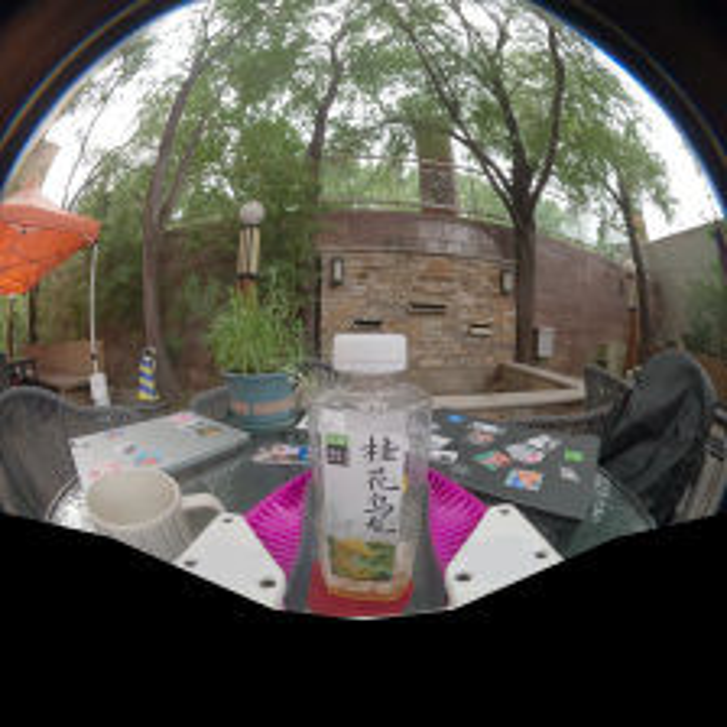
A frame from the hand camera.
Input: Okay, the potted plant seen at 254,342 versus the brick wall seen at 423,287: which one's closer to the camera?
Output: The potted plant.
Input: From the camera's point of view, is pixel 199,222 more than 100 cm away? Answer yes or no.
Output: Yes.
